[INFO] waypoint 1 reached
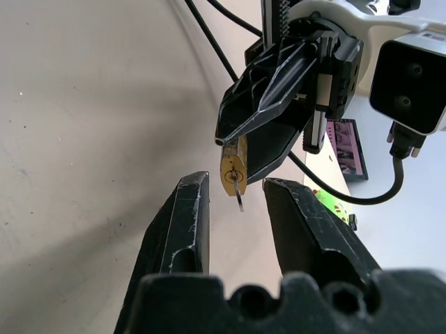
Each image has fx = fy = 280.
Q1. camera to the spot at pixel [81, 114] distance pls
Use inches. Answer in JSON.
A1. {"value_in": 6}

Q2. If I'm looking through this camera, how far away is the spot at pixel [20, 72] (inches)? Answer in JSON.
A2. {"value_in": 5}

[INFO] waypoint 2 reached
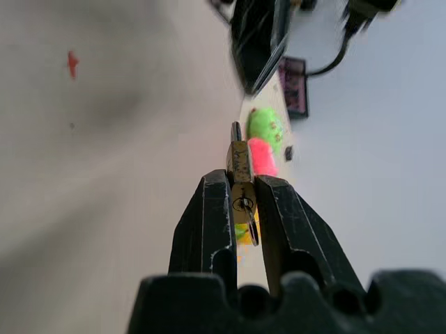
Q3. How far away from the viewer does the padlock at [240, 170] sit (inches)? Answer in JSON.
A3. {"value_in": 4}

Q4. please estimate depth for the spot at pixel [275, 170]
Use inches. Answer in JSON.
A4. {"value_in": 15}

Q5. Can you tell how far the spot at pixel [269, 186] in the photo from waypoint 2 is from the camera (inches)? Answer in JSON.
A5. {"value_in": 3}

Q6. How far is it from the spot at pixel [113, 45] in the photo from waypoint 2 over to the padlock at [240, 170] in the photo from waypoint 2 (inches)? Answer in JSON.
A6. {"value_in": 6}

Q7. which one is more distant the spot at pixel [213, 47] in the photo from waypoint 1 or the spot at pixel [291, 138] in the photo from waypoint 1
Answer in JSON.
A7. {"value": "spot at pixel [213, 47] in the photo from waypoint 1"}

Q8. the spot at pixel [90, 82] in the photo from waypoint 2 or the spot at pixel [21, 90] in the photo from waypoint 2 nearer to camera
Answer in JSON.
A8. {"value": "spot at pixel [21, 90] in the photo from waypoint 2"}

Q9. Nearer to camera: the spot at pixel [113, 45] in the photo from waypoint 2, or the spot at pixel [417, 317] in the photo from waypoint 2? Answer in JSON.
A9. {"value": "spot at pixel [417, 317] in the photo from waypoint 2"}

